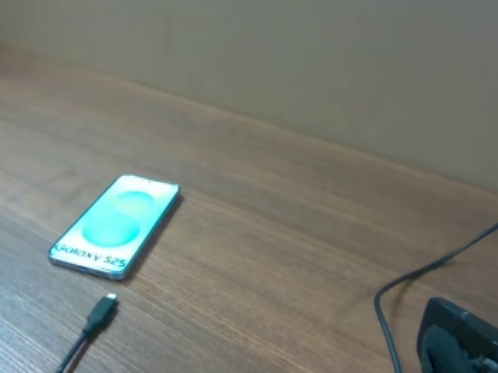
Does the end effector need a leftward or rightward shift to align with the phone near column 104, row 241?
Left
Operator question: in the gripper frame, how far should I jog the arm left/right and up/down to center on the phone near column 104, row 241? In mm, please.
Left by 81 millimeters, down by 159 millimeters
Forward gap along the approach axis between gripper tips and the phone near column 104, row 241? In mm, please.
About 247 millimeters
